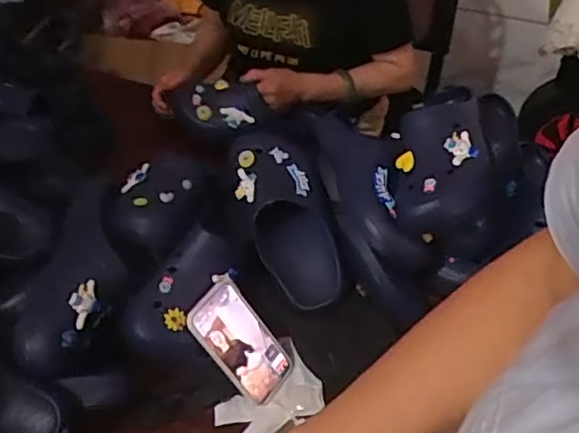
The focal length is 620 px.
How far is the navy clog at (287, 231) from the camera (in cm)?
88.2
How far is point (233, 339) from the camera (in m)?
0.81
